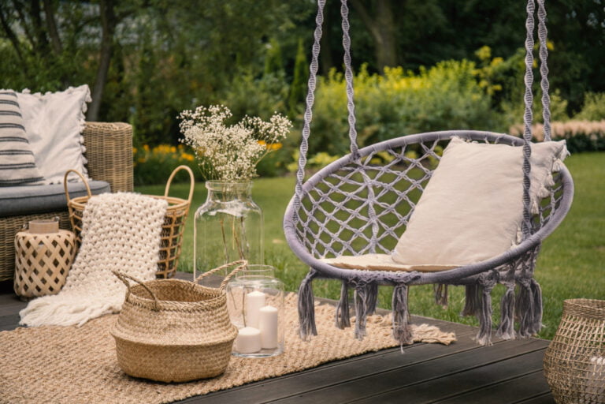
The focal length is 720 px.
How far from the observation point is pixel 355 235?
2779 mm

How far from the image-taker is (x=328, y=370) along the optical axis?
7.80 ft

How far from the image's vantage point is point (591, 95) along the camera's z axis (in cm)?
1039

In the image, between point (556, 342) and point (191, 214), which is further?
point (191, 214)

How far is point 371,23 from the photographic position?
1062cm

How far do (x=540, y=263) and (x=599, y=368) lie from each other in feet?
8.19

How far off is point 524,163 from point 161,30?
4.73m

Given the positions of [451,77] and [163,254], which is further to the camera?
[451,77]

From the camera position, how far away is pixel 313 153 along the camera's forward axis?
804cm

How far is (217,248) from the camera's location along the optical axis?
2900mm

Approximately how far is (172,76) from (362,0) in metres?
6.78

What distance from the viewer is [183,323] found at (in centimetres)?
219

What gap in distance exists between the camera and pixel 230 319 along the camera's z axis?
2.41m

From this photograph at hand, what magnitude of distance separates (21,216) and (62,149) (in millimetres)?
531

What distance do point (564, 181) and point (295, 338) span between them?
1125 millimetres

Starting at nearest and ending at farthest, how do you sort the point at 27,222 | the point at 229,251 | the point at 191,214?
1. the point at 229,251
2. the point at 27,222
3. the point at 191,214

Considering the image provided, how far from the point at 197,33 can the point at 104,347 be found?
4329 millimetres

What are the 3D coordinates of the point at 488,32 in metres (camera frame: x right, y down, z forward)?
(3.54, -3.22, 13.80)

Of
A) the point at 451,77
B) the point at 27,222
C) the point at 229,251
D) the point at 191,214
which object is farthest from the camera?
the point at 451,77

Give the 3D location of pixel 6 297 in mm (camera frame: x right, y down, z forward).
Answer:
(-1371, 444, 3354)

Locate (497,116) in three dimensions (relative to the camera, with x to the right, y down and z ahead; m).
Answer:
(2.21, -0.97, 8.22)

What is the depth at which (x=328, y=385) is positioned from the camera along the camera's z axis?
223 centimetres

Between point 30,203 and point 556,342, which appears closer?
point 556,342
